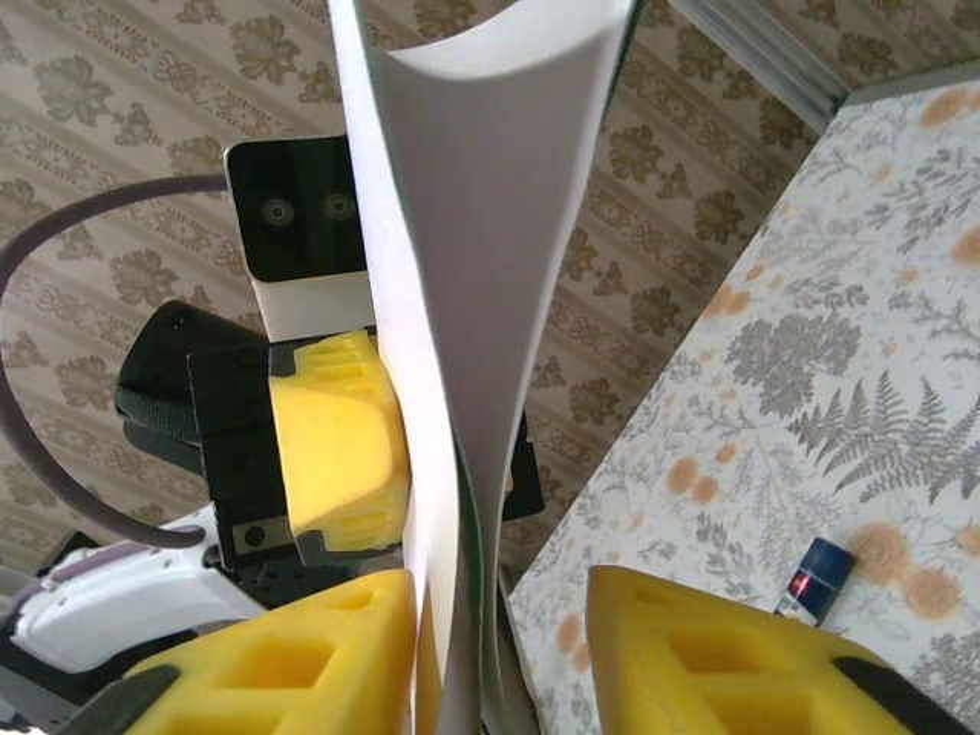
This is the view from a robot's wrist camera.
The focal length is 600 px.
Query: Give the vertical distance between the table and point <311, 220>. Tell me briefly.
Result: Point <311, 220> is 386 mm above the table.
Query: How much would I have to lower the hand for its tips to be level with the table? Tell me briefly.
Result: The fingertips are 325 mm off the table.
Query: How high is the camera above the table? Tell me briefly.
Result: The lens's height over the table is 369 mm.
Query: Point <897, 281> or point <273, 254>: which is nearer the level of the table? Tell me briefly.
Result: The one that's lower is point <897, 281>.
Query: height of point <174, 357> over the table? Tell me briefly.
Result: Relative to the table, the height of point <174, 357> is 411 mm.
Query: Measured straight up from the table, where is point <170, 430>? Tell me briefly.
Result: Point <170, 430> is 399 mm above the table.
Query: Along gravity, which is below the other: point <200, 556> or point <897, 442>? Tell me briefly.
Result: The one that's lower is point <897, 442>.
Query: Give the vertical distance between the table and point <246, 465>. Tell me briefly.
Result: Measured up from the table, point <246, 465> is at 367 mm.
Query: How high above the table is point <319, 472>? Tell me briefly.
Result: Measured up from the table, point <319, 472> is at 355 mm.
